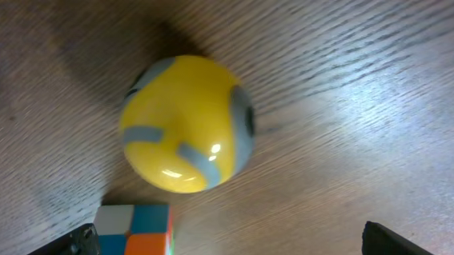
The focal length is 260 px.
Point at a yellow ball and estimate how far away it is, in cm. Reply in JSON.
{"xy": [186, 122], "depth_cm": 8.7}
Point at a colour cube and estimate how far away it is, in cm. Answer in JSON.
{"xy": [133, 226], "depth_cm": 17.2}
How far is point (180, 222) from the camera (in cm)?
20.4
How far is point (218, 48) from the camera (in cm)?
12.5
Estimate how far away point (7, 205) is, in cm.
17.7
